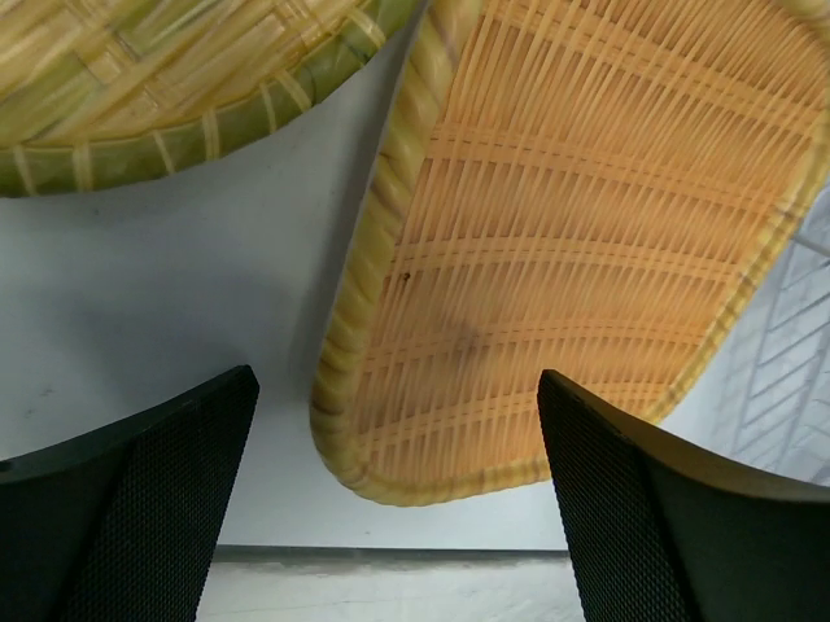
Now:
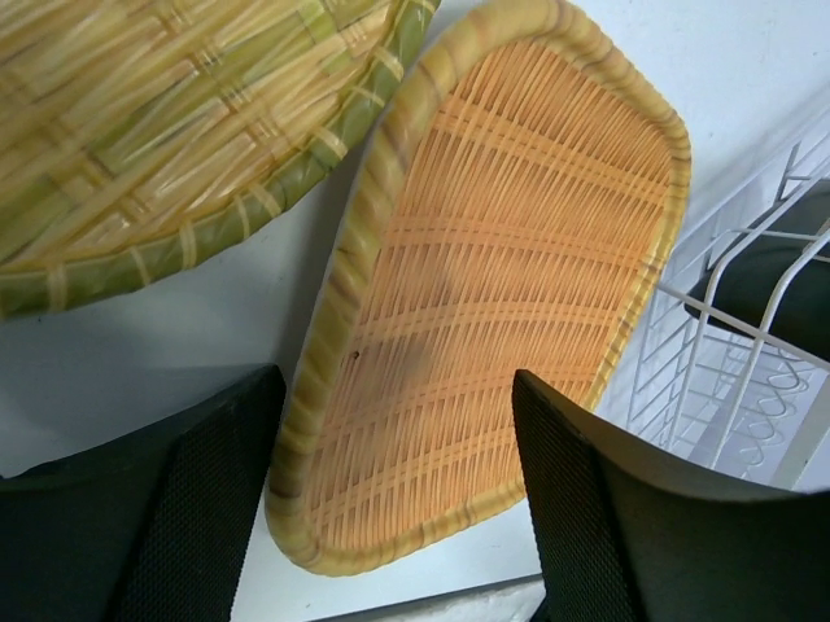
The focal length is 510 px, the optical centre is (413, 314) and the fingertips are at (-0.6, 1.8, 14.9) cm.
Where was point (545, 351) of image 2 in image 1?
[641, 304]
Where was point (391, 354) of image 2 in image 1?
[451, 283]
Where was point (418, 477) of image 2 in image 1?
[482, 421]
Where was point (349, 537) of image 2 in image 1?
[401, 468]
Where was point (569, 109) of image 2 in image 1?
[681, 3]
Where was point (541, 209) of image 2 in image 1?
[641, 133]
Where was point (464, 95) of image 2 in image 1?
out of view
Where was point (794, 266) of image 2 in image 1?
out of view
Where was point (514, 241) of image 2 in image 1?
[605, 170]
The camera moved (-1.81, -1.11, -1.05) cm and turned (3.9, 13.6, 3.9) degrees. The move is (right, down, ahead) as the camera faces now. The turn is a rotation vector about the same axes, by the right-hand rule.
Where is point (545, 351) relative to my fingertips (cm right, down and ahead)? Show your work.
Match in image 1: (641, 304)
Lens distortion: small
Corrected for the turn = (641, 304) rotated by (-3.9, -13.6, -3.9) degrees = (508, 328)
Shift in x = 508 - 545 = -37 px
Pixels from centre = 508 - 413 = 95 px
Depth = (focal length * move right - pixels from centre * move ahead) / shift = (510 * (-1.81) - 95 * (-1.05)) / (-37) = (-923.1 - (-99.75)) / (-37) = -823.35 / (-37) = 22.3 cm
Right of the camera = (x - centre x) * depth / focal length = (545 - 413) * 22.3 / 510 = 5.8 cm
Down from the camera = (y - centre y) * depth / focal length = (351 - 314) * 22.3 / 510 = 1.6 cm
Offset = (right, down, depth) - fingertips = (5.8, 1.6, 22.3) - (-0.6, 1.8, 14.9) = (6.4, -0.2, 7.4) cm
Between the fingers? no
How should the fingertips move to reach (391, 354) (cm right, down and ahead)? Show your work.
Match in image 1: (451, 283)
Lens distortion: small
Corrected for the turn = (451, 283) rotated by (-3.9, -13.6, -3.9) degrees = (328, 319)
Shift in x = 328 - 391 = -63 px
Pixels from centre = 328 - 413 = -85 px
Depth = (focal length * move right - pixels from centre * move ahead) / shift = (510 * (-1.81) - (-85) * (-1.05)) / (-63) = (-923.1 - 89.25) / (-63) = -1012.35 / (-63) = 16.1 cm
Right of the camera = (x - centre x) * depth / focal length = (391 - 413) * 16.1 / 510 = -0.7 cm
Down from the camera = (y - centre y) * depth / focal length = (354 - 314) * 16.1 / 510 = 1.3 cm
Offset = (right, down, depth) - fingertips = (-0.7, 1.3, 16.1) - (-0.6, 1.8, 14.9) = (-0.1, -0.5, 1.2) cm
Between the fingers? maybe
